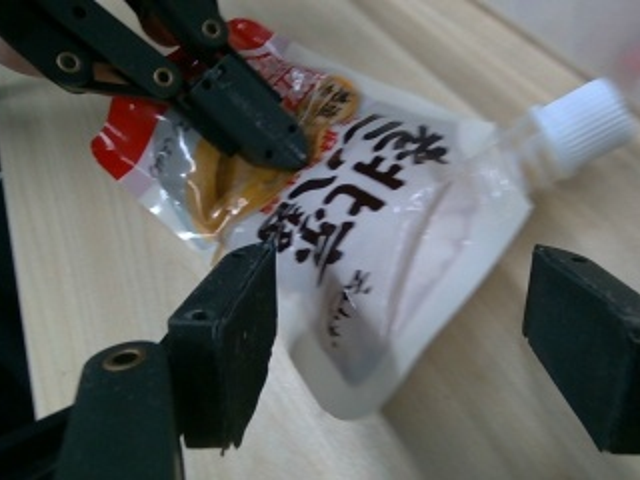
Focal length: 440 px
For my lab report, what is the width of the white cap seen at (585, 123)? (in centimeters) Approx. 2.1 centimeters
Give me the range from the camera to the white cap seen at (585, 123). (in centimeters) Approx. 10.8 centimeters
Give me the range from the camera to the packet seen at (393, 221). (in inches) Approx. 4.2 inches
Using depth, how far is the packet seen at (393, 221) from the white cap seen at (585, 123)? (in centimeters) Approx. 5.4 centimeters
